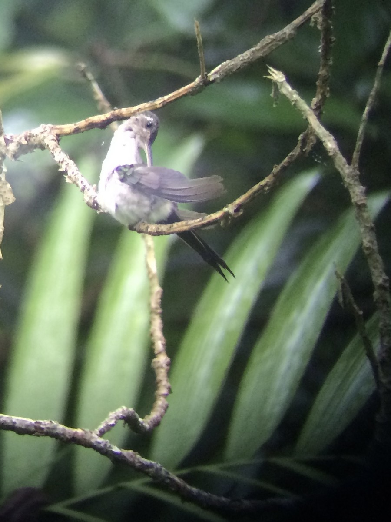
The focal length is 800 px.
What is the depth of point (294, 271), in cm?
44.6
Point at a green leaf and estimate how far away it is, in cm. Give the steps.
Location: (221, 325)
Edge pixels: (159, 461), (307, 172)
Size in pixels = √((307 - 159)² + (461 - 172)²) = 325 px
Physical size ≈ 18.0 cm
Depth = focal length × physical size / size in pixels = 800 × 18.0 / 325 = 44.3 cm
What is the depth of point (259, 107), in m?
0.46
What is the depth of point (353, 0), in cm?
43.9
